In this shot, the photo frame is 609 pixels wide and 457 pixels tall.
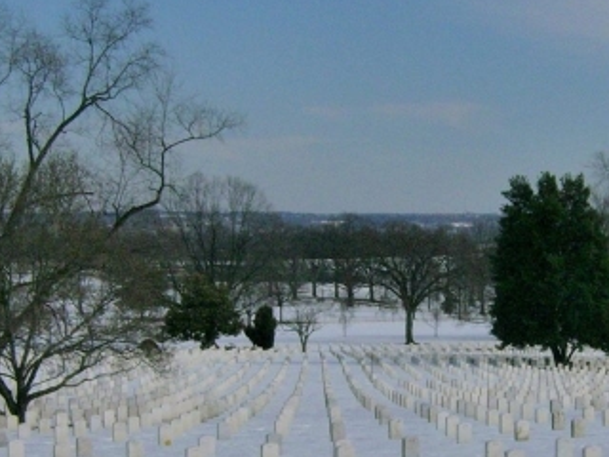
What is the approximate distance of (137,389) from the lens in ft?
107

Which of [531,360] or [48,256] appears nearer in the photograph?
[48,256]

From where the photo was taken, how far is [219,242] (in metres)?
77.8

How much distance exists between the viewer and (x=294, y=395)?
3112 cm

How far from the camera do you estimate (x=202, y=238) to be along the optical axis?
77.1 m

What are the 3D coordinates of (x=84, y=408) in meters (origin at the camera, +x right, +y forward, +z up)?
(-4.67, 26.73, -3.84)

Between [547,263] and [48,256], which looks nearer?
[48,256]

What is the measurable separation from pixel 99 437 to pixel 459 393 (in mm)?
9423

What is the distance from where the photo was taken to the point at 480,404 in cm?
2622

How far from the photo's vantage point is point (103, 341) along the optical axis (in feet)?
79.9

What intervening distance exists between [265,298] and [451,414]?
51.9 m

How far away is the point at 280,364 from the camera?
148ft

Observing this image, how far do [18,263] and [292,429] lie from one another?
6.33 m

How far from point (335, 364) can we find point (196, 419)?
2119 cm

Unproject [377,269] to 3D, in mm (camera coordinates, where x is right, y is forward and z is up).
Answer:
(4576, 77912, -2563)

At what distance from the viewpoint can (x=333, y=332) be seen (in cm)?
7746

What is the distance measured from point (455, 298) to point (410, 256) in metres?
7.73

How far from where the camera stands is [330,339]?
226 ft

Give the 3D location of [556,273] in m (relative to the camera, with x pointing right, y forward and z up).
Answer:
(9.36, 46.19, -1.66)

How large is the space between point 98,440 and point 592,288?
28264mm
